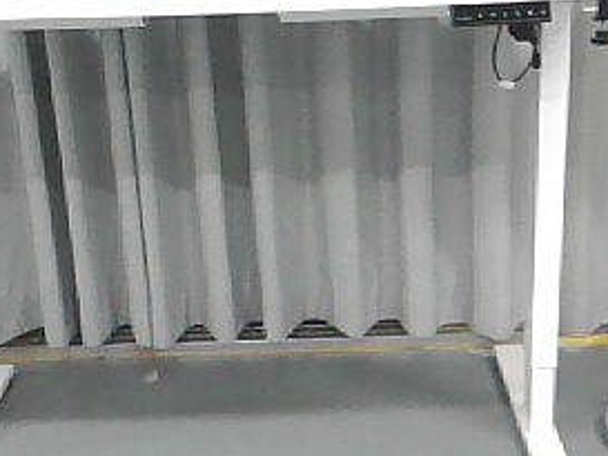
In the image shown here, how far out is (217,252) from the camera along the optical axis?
228.6 cm

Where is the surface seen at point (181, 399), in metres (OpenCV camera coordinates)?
(-0.242, 0.340, 2.176)

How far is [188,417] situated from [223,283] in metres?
0.32

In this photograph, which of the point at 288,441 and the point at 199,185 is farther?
the point at 199,185

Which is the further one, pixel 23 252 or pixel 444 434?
pixel 23 252

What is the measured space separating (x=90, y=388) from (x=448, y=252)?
0.79 metres

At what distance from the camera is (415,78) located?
2163mm

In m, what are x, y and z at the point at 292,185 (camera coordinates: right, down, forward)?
(-0.022, -0.086, 2.275)

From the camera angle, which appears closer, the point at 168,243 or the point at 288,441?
the point at 288,441

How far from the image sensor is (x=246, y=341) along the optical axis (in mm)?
2349

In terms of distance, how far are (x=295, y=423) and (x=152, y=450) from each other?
0.27 metres

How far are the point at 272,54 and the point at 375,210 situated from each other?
0.39 m

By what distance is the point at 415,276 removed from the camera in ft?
7.54

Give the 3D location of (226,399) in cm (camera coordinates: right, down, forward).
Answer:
(-15.4, 34.0, 216.8)

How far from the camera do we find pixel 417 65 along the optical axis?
2155 millimetres

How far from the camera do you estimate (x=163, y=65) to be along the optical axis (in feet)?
7.14

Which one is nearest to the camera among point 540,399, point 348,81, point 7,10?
point 7,10

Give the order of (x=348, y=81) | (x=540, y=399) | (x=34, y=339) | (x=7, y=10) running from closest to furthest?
1. (x=7, y=10)
2. (x=540, y=399)
3. (x=348, y=81)
4. (x=34, y=339)

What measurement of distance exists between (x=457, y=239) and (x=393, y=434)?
488 millimetres

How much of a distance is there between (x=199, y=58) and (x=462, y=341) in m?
0.81

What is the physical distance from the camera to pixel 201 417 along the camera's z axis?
210.4 cm

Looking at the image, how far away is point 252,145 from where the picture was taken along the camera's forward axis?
2205mm

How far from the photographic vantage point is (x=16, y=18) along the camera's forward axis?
1442mm
